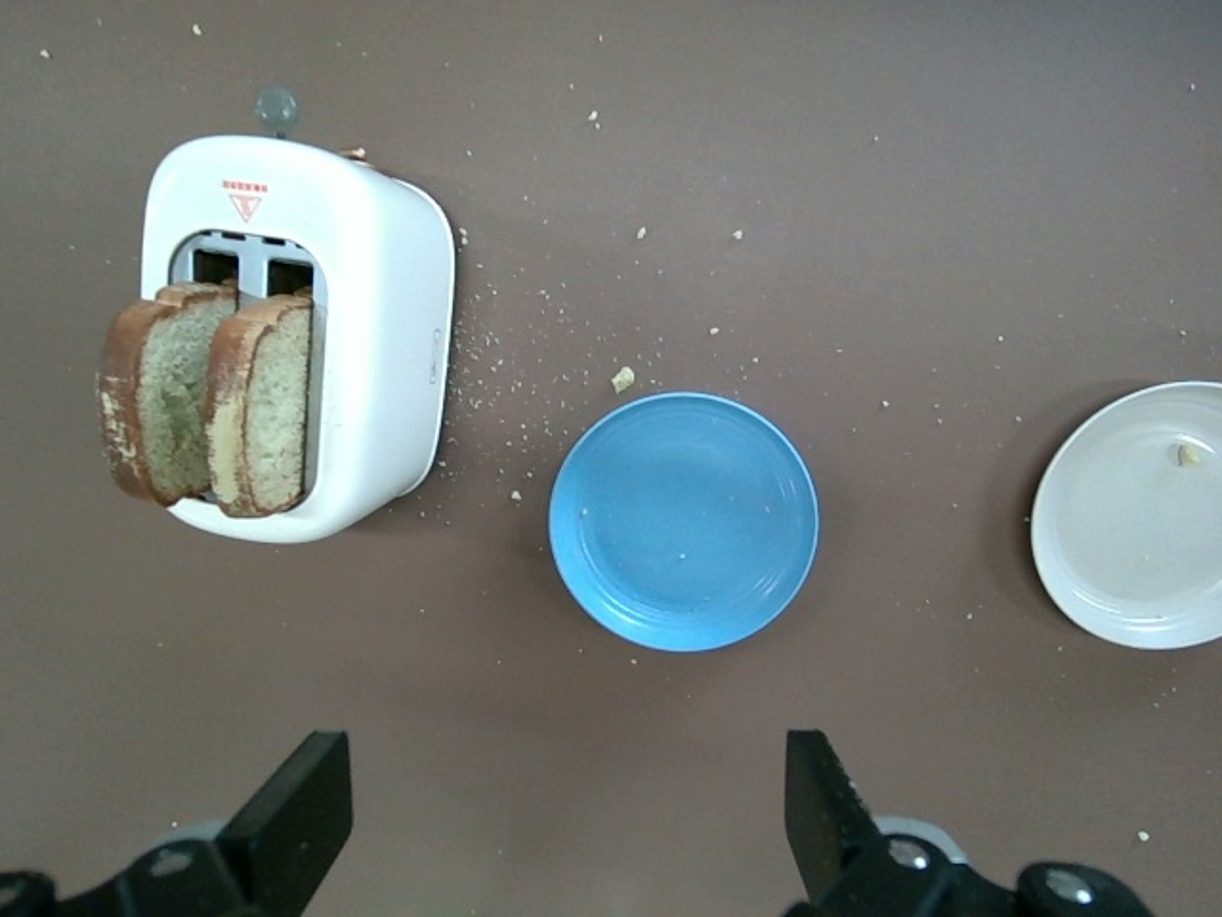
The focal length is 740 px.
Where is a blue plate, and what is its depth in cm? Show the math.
Pixel: (684, 507)
Endpoints: (550, 522), (818, 522)
Span in the image = 818 - 550 = 268 px
Physical span ≈ 19.8 cm
Depth = focal length × physical span / span in the image = 740 × 19.8 / 268 = 54.7 cm
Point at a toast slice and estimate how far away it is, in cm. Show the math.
Pixel: (155, 354)
Endpoints: (143, 498), (175, 283)
Span in the image = √((175 - 143)² + (498 - 283)²) = 217 px
Physical span ≈ 10.7 cm
Depth = focal length × physical span / span in the image = 740 × 10.7 / 217 = 36.5 cm
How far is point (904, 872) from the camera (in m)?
0.099
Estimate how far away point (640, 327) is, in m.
0.544
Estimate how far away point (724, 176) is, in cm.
51.8
